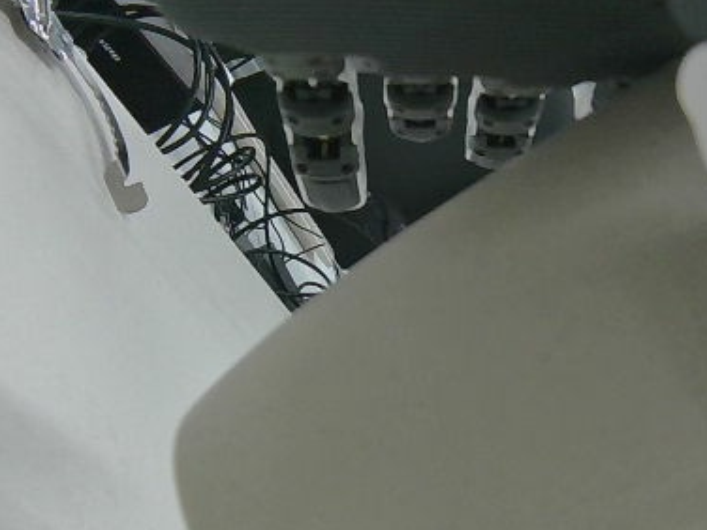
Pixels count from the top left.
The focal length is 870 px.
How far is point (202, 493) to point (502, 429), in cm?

5.0 cm

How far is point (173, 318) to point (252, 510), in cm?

44.2 cm

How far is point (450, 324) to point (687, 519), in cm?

3.9 cm

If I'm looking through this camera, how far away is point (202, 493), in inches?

5.3 in

